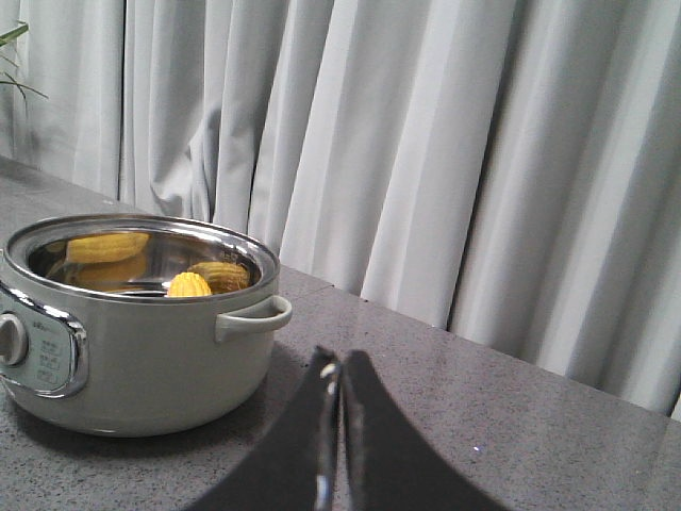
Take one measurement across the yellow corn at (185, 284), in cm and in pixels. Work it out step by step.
Real size: about 3.7 cm
Edge pixels: (170, 284), (206, 284)
Size in pixels = 206 - 170 = 36 px
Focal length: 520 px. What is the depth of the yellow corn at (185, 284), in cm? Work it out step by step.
Distance from the camera = focal length * real size / size in pixels = 520 * 3.7 / 36 = 53.4 cm
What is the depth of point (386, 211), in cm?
81.6
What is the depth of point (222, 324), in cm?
41.4
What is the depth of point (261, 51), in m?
0.923
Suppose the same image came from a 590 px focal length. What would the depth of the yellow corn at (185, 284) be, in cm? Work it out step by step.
Distance from the camera = focal length * real size / size in pixels = 590 * 3.7 / 36 = 60.6 cm
